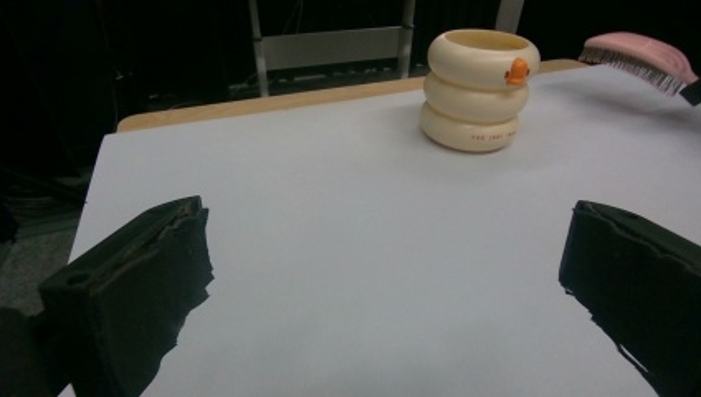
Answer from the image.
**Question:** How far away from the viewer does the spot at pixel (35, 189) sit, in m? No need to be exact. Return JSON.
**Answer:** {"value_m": 1.12}

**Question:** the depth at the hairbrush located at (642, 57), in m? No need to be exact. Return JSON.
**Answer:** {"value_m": 0.42}

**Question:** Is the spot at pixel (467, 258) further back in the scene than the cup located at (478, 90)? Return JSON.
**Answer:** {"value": false}

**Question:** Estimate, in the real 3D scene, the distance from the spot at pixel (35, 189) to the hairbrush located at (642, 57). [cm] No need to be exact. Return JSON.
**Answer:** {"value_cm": 152}

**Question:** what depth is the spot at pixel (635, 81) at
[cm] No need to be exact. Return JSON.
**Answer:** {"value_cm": 55}

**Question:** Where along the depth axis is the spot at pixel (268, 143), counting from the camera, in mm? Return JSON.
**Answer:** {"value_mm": 373}

